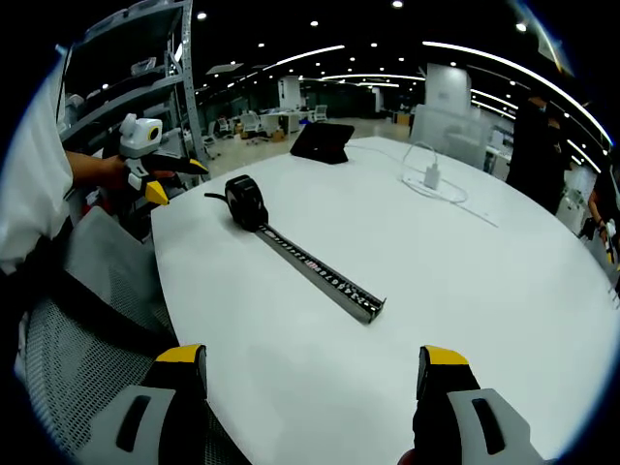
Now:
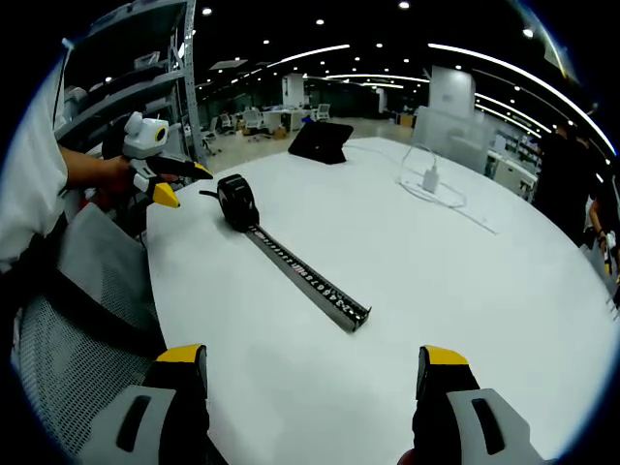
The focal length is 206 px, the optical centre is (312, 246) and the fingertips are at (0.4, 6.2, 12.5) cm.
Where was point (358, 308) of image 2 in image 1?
[373, 300]
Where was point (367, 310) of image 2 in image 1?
[382, 301]
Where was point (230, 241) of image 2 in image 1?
[238, 240]
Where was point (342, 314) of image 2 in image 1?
[358, 306]
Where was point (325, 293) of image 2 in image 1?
[340, 286]
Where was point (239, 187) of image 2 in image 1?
[249, 187]
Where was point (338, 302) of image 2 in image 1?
[353, 295]
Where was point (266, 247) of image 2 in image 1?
[278, 245]
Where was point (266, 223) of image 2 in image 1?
[275, 222]
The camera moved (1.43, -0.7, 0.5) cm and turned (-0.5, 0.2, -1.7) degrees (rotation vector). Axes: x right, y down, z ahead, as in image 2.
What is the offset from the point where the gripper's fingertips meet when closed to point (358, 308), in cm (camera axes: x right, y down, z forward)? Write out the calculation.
In image 1: (373, 300)
Lens distortion: too large to triangulate
Depth by eye ≈ 20.3 cm
Right of the camera ≈ 4.7 cm
Down from the camera ≈ 6.5 cm
Offset = (right, down, depth) - fingertips = (4.7, 6.5, 20.3) - (0.4, 6.2, 12.5) = (4.3, 0.3, 7.8) cm
If I closed now, would that point be between the fingertips? no
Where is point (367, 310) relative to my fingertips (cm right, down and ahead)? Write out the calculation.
In image 1: (382, 301)
Lens distortion: too large to triangulate
Depth by eye ≈ 20.0 cm
Right of the camera ≈ 5.6 cm
Down from the camera ≈ 6.6 cm
Offset = (right, down, depth) - fingertips = (5.6, 6.6, 20.0) - (0.4, 6.2, 12.5) = (5.2, 0.4, 7.5) cm
If I closed now, would that point be between the fingertips? no
